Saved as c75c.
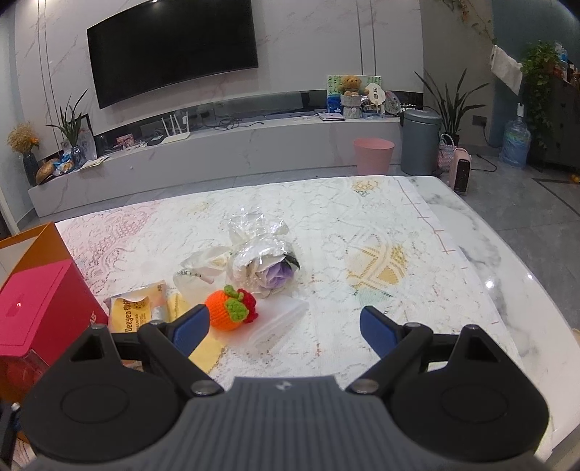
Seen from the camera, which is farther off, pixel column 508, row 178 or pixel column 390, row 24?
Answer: Pixel column 508, row 178
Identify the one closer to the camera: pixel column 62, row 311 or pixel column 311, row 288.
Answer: Pixel column 62, row 311
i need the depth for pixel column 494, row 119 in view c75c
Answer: Roughly 5.5ft
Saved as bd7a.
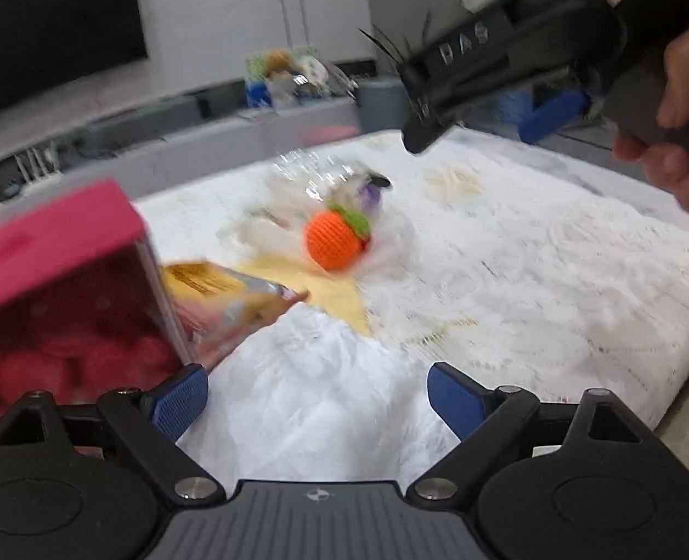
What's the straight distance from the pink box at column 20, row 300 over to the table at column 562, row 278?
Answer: Roughly 1.0ft
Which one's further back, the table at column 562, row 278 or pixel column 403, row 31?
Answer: Pixel column 403, row 31
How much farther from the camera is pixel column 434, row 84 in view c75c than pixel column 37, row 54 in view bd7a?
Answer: 1.2ft
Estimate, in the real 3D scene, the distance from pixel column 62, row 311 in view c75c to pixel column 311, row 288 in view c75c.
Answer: Roughly 0.9ft
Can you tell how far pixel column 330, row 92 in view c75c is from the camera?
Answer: Roughly 5.3ft
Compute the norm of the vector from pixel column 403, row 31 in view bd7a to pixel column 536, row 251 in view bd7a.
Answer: Roughly 7.3ft
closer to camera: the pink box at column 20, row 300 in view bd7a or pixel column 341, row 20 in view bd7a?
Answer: The pink box at column 20, row 300 in view bd7a
